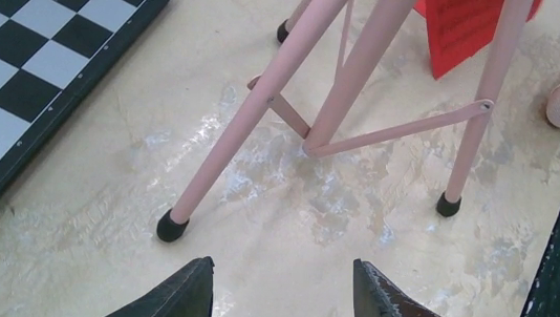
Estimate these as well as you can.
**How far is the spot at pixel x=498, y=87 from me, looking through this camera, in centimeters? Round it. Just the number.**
27

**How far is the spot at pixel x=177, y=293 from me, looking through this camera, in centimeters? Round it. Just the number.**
11

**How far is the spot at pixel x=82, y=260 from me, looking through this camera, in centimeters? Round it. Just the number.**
32

